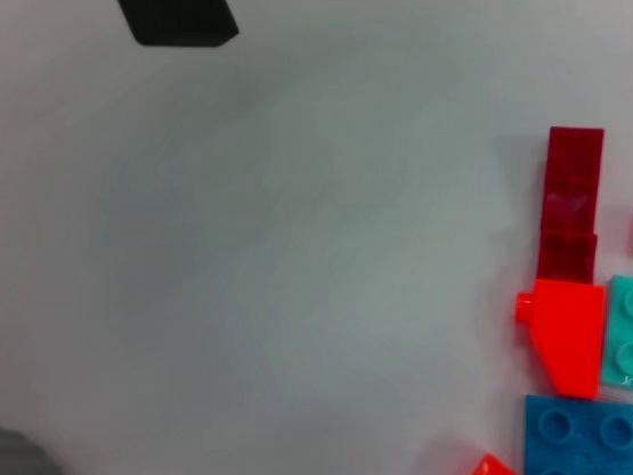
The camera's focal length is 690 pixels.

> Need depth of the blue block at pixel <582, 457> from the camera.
18.8 centimetres.
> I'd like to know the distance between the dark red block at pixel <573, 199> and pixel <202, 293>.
It comes to 12.2 centimetres.
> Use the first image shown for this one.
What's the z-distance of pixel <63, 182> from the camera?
26.1 centimetres, roughly.
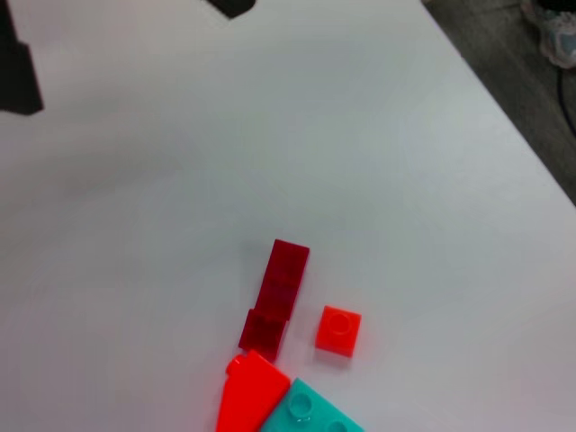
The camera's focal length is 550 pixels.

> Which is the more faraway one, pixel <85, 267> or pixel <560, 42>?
That's pixel <560, 42>.
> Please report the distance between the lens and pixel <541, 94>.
Looks like 130.0 centimetres.
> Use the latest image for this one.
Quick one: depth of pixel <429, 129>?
Estimated at 27.5 centimetres.
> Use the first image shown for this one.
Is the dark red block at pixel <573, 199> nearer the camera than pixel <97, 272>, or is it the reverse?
The dark red block at pixel <573, 199> is nearer the lens.
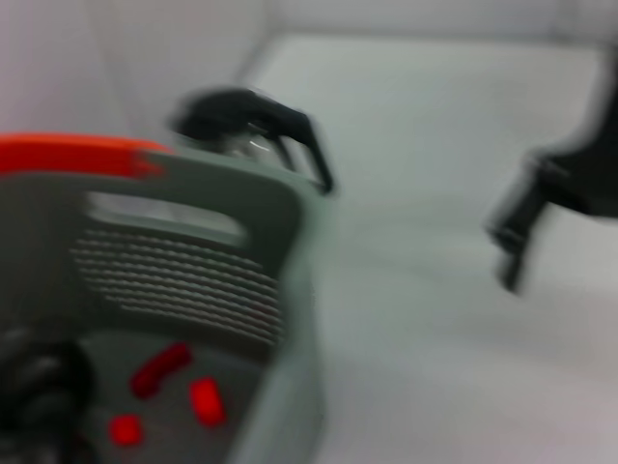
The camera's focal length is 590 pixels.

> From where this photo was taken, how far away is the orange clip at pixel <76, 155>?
It's 36.2 centimetres away.
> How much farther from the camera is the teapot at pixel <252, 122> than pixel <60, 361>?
My estimate is 10.2 centimetres.
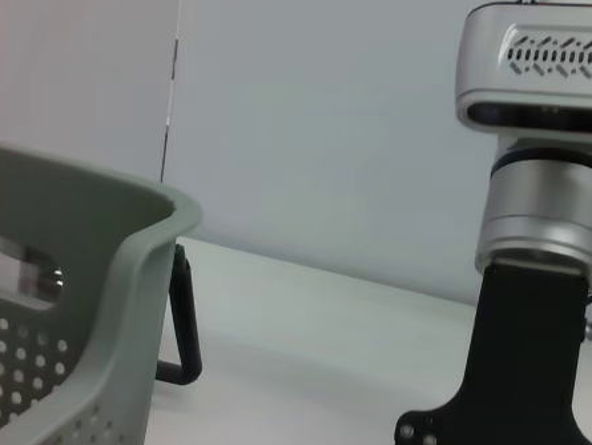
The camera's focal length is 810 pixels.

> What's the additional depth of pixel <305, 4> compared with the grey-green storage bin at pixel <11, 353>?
Close to 47.9 centimetres.
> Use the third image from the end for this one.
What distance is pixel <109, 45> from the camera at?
It's roughly 31.1 centimetres from the lens.
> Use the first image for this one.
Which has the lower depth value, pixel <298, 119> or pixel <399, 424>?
Pixel <399, 424> is closer.
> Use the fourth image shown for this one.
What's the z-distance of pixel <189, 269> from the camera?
It's roughly 51.7 centimetres from the lens.
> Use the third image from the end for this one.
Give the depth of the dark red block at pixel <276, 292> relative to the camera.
Somewhere near 22.5 centimetres.
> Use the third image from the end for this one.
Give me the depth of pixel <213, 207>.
25.5 centimetres, roughly.
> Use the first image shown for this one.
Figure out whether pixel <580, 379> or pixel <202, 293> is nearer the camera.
Going with pixel <580, 379>.
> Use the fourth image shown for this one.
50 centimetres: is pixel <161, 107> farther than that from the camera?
yes
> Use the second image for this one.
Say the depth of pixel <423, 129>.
Somewhere near 27.5 centimetres.
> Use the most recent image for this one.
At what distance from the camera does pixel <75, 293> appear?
Its depth is about 32.6 centimetres.
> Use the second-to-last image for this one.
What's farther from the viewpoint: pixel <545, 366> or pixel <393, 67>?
Farther: pixel <393, 67>
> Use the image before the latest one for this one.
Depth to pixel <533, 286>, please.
I'd say 47.5 centimetres.
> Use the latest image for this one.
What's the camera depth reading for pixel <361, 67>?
It's 81.7 centimetres away.
